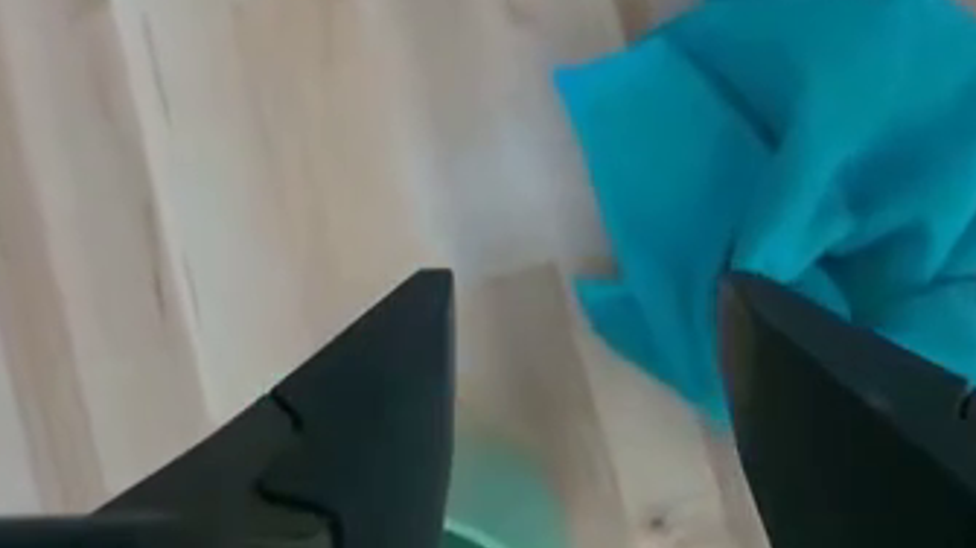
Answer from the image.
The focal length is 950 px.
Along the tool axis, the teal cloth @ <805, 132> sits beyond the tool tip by 15.0 cm.
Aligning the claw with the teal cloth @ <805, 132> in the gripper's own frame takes 6.8 cm right and 3.3 cm down.
